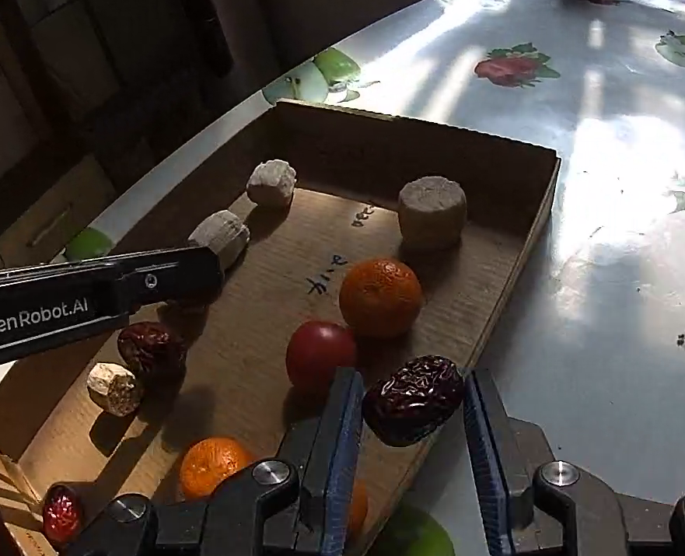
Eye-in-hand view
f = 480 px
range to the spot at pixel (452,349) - 205 mm
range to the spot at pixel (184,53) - 1775 mm
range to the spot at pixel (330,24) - 1717 mm
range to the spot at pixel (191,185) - 292 mm
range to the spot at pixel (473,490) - 165 mm
